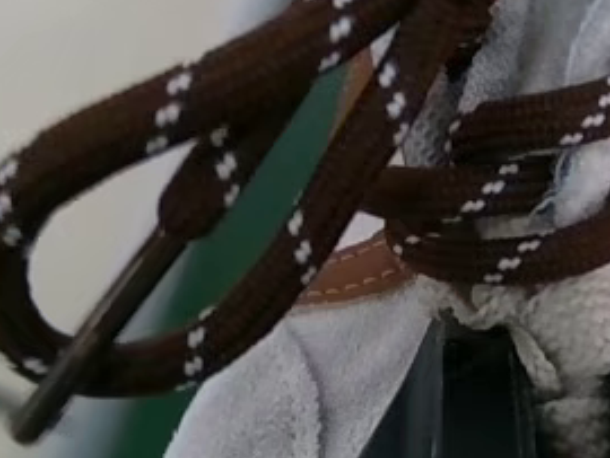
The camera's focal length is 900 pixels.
Query: How far is the surface at (351, 161) from me, looking through this camera? Report lengths in mm.
Result: 70
Query: What's the depth of the whitish shoe at pixel (498, 183) in this frame? Report lengths in mm.
Result: 76
Query: how far the surface at (14, 301) from the whitish shoe at pixel (498, 183)
Report lengths in mm.
Result: 40
Query: Would you say the surface at (14, 301) sits under 35 millimeters away from the camera? Yes or no?
Result: no
Query: Depth to the surface at (425, 201), please. Report lengths in mm.
Result: 77
Query: Check: the surface at (509, 181) nearer than 100 millimeters to camera? Yes or no?
Result: yes
